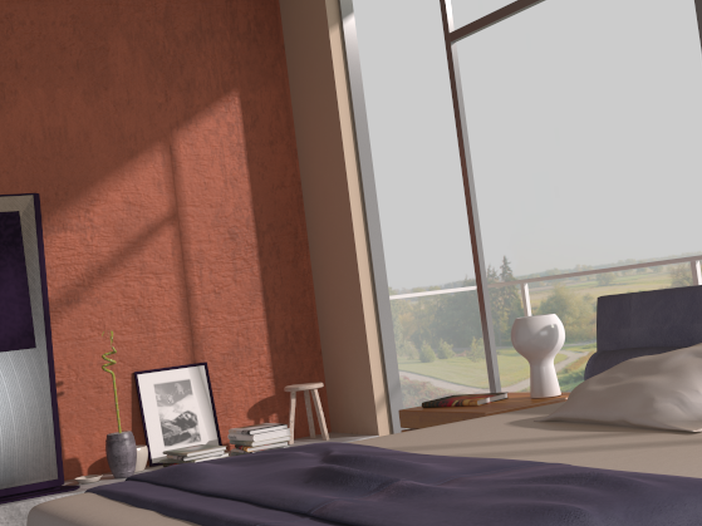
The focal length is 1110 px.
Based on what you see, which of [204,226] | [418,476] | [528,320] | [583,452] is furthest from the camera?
[204,226]

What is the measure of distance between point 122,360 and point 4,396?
3.02ft

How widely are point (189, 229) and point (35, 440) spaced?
5.45 ft

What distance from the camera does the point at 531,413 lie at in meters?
4.08

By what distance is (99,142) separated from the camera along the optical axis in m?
6.53

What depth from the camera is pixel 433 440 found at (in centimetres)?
364

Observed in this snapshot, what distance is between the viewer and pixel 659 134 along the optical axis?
2288 cm

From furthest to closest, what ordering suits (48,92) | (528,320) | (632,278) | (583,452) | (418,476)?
(632,278), (48,92), (528,320), (583,452), (418,476)

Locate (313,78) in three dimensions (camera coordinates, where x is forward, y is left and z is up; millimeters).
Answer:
(6936, 236, 1152)

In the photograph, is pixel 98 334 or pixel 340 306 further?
pixel 340 306

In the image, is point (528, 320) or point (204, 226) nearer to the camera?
point (528, 320)

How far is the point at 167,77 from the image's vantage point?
6787 millimetres

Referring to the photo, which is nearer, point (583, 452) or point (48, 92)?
point (583, 452)

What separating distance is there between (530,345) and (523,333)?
0.20 ft

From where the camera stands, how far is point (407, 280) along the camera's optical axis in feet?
77.5

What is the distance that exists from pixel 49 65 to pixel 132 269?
1.28 metres

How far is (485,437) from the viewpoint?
3.55m

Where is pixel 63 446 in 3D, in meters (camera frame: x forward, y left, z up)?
(6.25, 1.62, -1.03)

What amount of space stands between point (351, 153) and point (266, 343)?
4.25 ft

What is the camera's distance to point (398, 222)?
23682 mm

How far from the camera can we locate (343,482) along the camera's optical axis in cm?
264

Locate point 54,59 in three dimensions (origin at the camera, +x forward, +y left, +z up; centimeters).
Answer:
(644, 173, 119)

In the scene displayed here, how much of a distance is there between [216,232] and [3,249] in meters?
1.46
